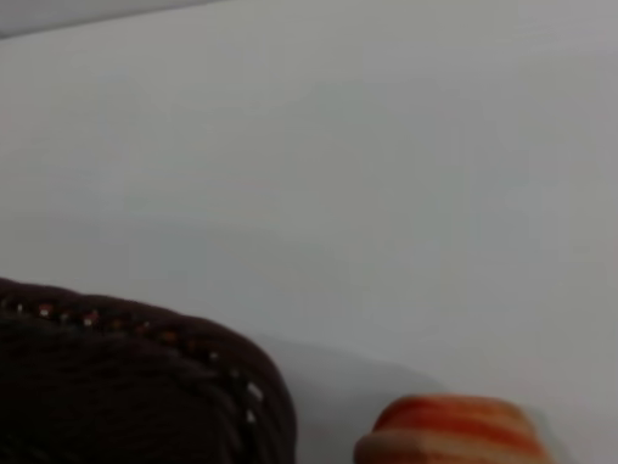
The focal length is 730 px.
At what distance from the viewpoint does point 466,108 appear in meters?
0.350

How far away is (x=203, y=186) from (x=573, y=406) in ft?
0.722

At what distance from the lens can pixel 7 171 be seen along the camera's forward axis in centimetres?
49.0

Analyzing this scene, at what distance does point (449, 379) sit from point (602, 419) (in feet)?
0.172

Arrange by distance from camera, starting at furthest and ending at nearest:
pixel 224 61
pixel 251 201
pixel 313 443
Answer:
pixel 224 61 → pixel 251 201 → pixel 313 443

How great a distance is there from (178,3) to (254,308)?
287 mm

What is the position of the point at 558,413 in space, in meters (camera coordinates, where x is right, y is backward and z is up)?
(0.084, -0.252, -0.061)

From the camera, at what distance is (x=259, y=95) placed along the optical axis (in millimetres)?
424

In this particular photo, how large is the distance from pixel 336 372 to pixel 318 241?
6.8 cm

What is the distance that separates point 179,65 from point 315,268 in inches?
8.53

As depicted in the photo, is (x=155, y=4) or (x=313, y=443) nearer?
(x=313, y=443)

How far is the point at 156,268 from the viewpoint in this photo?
1.221 ft

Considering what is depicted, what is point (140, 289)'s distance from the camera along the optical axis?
36.8 centimetres

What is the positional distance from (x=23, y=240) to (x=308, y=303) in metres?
0.206

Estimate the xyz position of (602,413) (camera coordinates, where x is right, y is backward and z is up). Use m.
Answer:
(0.096, -0.248, -0.060)

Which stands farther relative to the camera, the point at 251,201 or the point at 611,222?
the point at 251,201

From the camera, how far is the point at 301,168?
0.372 meters

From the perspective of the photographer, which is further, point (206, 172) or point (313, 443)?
point (206, 172)

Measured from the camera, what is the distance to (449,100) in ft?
1.174

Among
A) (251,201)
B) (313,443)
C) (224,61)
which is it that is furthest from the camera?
(224,61)

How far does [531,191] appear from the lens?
30.7 cm

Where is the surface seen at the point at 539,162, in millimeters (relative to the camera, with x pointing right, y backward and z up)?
(97, -314, 29)

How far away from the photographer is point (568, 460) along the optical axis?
0.243 meters
